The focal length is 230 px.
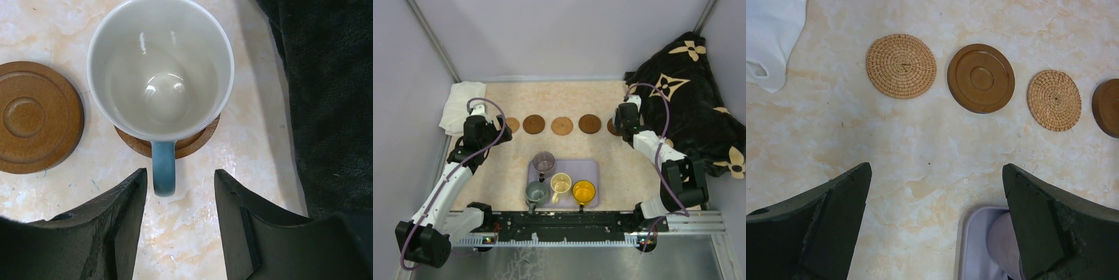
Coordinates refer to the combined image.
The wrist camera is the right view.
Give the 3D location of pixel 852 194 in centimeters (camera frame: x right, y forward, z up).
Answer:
(-4.3, 11.8, -2.8)

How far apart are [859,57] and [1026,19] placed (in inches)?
11.43

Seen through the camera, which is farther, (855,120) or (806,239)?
(855,120)

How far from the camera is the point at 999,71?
356mm

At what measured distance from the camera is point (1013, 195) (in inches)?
5.03

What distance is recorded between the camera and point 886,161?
1.010 ft

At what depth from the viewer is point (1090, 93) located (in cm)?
40.7

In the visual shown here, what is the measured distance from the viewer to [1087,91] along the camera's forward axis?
15.96 inches

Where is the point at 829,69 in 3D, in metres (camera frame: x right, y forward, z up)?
(-0.143, 0.304, 0.095)

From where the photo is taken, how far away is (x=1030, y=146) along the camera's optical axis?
0.364 m

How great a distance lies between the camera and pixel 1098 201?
1.255 feet

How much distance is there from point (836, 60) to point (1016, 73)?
0.277m

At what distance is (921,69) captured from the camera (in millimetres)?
330

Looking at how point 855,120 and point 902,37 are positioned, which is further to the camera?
point 902,37

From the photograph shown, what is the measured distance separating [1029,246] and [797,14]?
362mm

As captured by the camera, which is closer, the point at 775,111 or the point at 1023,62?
the point at 775,111

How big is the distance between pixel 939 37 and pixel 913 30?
1.58 inches
